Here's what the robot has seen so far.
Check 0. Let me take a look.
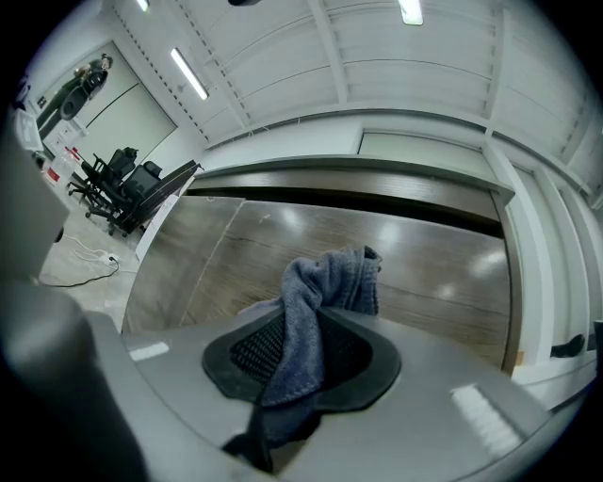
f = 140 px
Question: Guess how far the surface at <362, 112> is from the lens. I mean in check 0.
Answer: 1371 mm.

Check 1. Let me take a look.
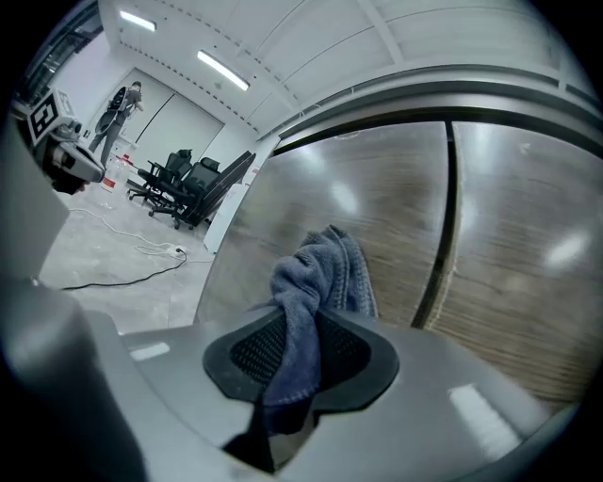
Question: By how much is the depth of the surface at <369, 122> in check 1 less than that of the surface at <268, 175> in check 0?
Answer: 87 mm.

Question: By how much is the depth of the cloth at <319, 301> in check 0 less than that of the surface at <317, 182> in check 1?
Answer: 70 mm.

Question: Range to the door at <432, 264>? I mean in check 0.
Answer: 99 mm.

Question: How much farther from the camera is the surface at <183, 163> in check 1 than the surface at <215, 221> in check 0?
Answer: 1492 mm.

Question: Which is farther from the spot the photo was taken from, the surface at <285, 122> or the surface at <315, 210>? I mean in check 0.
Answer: The surface at <285, 122>.

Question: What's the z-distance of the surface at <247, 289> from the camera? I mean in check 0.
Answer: 145 mm.

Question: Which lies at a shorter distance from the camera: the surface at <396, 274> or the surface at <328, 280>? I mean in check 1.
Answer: The surface at <396, 274>.

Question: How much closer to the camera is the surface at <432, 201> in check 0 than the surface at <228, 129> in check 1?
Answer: 2527 mm.

